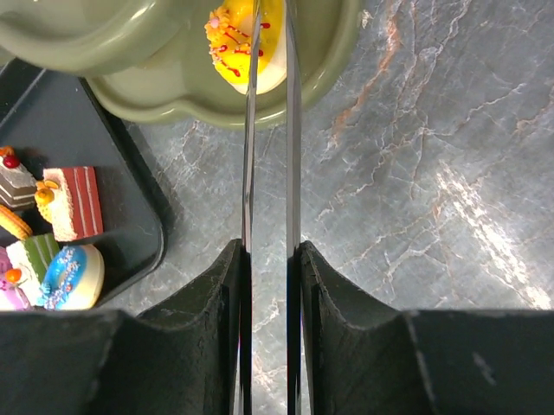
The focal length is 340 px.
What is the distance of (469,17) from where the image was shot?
201 millimetres

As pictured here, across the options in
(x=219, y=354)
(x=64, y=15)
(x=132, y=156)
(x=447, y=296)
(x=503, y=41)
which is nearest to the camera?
(x=219, y=354)

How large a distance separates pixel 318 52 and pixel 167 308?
0.203 meters

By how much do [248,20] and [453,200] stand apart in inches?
6.67

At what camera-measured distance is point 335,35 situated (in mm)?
220

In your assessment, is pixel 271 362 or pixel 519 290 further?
pixel 271 362

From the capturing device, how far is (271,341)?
0.932 ft

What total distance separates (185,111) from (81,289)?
18.0cm

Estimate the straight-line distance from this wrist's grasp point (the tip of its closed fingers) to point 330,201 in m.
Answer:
0.110

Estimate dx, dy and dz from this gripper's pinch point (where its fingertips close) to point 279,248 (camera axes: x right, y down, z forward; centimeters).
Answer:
(0.5, 1.4, 11.9)

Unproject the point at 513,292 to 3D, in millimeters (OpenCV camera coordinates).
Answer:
(152, 54, 214)

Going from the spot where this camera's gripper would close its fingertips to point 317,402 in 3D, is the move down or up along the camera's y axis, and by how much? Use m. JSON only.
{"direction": "down", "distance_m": 0.032}

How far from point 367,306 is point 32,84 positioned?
398 mm

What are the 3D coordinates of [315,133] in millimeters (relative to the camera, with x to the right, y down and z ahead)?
(29, -54, 245)

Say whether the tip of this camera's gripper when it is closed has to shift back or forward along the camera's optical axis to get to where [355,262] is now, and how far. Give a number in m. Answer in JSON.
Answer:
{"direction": "forward", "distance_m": 0.099}

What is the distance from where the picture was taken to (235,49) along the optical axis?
0.193 meters

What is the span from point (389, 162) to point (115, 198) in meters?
0.248

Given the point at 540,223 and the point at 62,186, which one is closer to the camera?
the point at 540,223

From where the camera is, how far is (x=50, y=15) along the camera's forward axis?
0.135 metres

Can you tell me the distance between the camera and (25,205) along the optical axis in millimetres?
353

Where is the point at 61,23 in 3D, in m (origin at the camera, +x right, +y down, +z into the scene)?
(-0.085, -0.074, 0.133)

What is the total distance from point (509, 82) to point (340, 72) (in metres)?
0.101

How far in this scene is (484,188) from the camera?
0.212 meters

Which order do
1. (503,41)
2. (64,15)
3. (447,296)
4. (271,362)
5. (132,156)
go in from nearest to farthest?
(64,15), (503,41), (447,296), (271,362), (132,156)

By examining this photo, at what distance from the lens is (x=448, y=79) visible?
21.0cm

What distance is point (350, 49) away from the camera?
0.221 m

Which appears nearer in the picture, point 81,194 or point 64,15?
point 64,15
